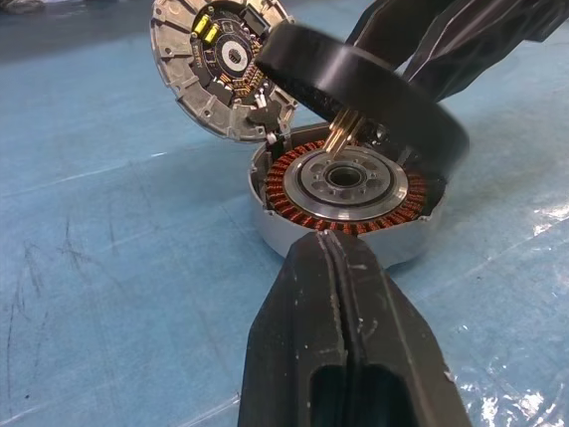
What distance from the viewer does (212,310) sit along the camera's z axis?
0.173 metres

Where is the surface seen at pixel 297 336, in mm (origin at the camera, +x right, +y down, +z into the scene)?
(2, 20, 63)

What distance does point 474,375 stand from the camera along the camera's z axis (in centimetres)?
14.8

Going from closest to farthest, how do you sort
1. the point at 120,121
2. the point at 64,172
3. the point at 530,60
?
the point at 64,172 → the point at 120,121 → the point at 530,60

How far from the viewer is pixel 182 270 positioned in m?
0.190

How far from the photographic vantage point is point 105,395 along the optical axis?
0.477ft

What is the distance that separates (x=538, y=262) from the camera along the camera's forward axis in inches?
7.40

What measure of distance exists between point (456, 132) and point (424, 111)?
1.4 cm

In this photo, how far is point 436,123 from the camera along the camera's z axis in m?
0.113

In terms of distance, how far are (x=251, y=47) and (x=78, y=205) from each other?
0.136 metres

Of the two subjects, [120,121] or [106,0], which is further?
[106,0]

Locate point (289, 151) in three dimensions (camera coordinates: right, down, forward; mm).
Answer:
(4, -34, 217)

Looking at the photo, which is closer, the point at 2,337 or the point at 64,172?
the point at 2,337

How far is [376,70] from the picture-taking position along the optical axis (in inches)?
4.22

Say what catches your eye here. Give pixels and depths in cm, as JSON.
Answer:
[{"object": "motor housing", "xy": [343, 191], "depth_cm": 18.4}]

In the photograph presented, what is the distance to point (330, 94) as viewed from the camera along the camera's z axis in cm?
11.2

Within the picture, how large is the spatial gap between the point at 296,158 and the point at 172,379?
12.0 cm

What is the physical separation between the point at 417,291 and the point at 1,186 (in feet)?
0.835
